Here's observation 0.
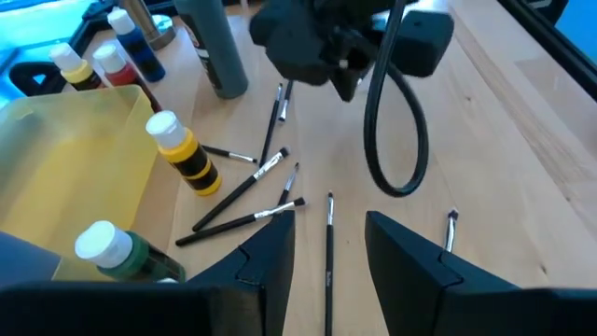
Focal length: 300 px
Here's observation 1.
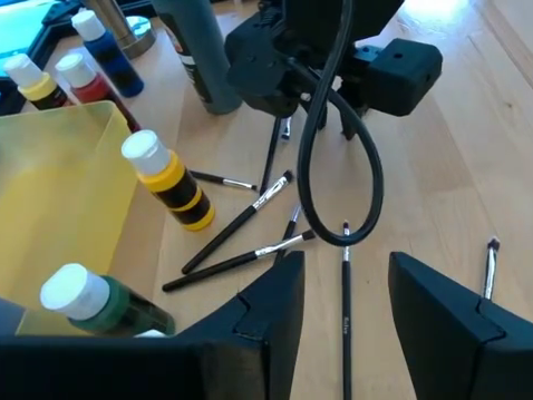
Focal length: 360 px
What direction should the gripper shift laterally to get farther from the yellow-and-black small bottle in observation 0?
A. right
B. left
A. right
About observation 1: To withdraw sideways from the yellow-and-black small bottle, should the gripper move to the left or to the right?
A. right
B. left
A. right
